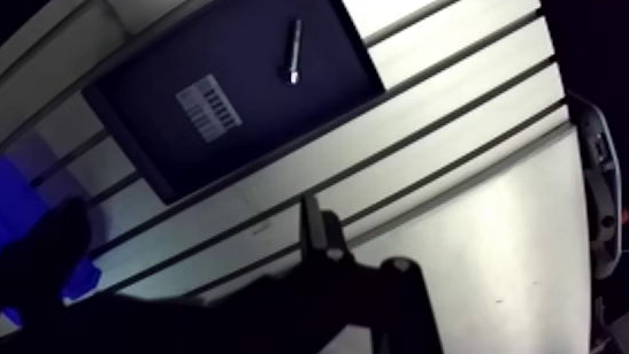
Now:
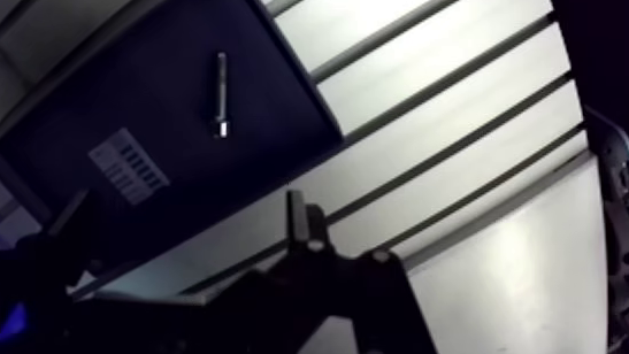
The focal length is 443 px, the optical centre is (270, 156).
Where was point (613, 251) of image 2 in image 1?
[593, 216]
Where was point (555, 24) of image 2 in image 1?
[542, 17]
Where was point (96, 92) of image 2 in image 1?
[190, 43]
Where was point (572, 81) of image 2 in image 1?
[554, 63]
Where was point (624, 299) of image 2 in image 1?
[605, 264]
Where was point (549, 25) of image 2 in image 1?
[537, 18]
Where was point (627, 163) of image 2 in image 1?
[601, 135]
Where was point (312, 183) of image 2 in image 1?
[354, 130]
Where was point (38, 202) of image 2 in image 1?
[127, 133]
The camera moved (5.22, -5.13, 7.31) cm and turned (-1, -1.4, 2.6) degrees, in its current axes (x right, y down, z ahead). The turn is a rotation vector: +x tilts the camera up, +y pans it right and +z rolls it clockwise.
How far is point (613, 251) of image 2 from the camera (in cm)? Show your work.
In image 1: (593, 216)
Lens distortion: too large to triangulate
Depth by eye: about 35.1 cm
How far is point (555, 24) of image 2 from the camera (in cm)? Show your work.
In image 1: (542, 17)
Lens distortion: too large to triangulate
Depth by eye: about 25.1 cm
